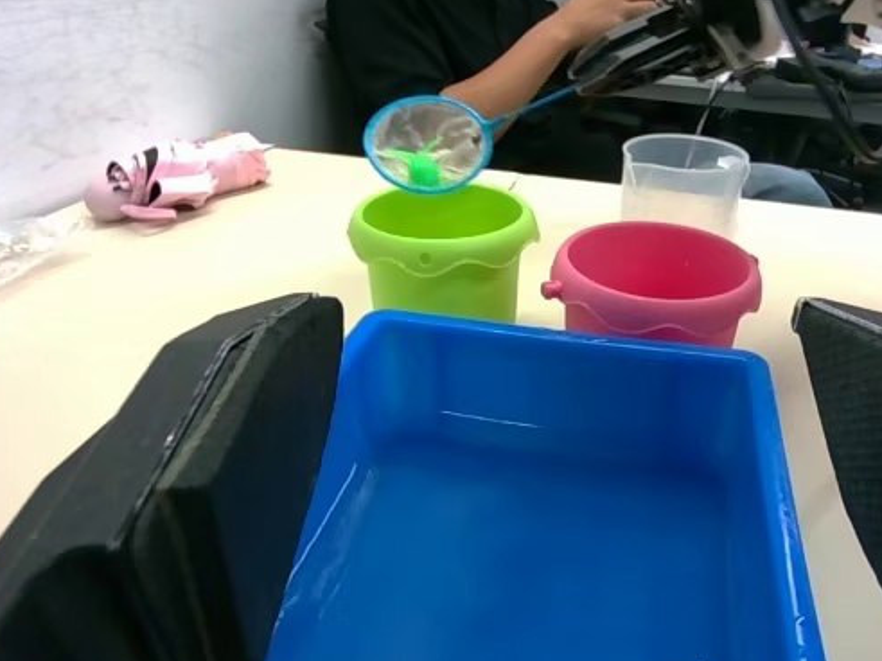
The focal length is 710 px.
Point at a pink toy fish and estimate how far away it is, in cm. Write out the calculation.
Pixel: (169, 176)
Edges: (90, 211), (264, 145)
Size in the image = √((264 − 90)² + (211 − 145)²) = 186 px
Actual size ≈ 16.7 cm
Depth = focal length × actual size ÷ size in the image = 710 × 16.7 ÷ 186 = 63.7 cm
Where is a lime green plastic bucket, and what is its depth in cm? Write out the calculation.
Pixel: (441, 254)
Edges: (349, 238), (519, 257)
Size in the image = √((519 − 349)² + (257 − 238)²) = 171 px
Actual size ≈ 9.9 cm
Depth = focal length × actual size ÷ size in the image = 710 × 9.9 ÷ 171 = 41.1 cm
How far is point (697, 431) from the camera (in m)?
0.33
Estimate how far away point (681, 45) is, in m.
0.40
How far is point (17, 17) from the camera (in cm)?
60.6
